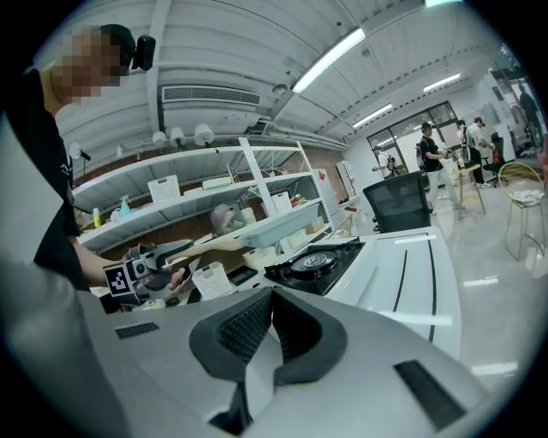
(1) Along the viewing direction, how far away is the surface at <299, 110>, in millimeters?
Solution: About 2210 mm.
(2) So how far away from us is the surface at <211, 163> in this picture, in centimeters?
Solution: The camera is 129.7 cm from the surface at <211, 163>.
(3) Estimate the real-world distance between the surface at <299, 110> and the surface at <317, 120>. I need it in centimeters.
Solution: The distance is about 79.6 cm.
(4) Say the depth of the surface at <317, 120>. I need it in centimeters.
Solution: 271.1 cm, roughly.
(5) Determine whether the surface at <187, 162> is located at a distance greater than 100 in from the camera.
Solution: No.
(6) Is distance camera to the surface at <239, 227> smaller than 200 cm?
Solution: Yes.
